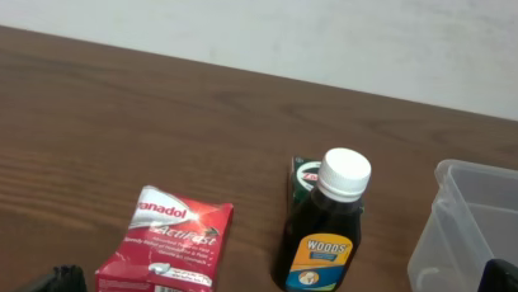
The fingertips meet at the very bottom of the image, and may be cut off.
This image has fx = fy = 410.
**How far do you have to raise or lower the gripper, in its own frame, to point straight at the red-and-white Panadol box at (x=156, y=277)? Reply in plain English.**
In the gripper's own frame, the vertical correction needed to align with the red-and-white Panadol box at (x=156, y=277) is 11.0 cm down.

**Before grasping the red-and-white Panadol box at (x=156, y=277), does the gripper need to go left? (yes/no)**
yes

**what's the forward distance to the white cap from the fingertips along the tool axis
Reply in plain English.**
In the pointing direction, the distance still to close between the jaws and the white cap is 14.1 cm.

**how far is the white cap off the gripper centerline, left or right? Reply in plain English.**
The side offset from the fingertips to the white cap works out to 4.3 cm to the right.

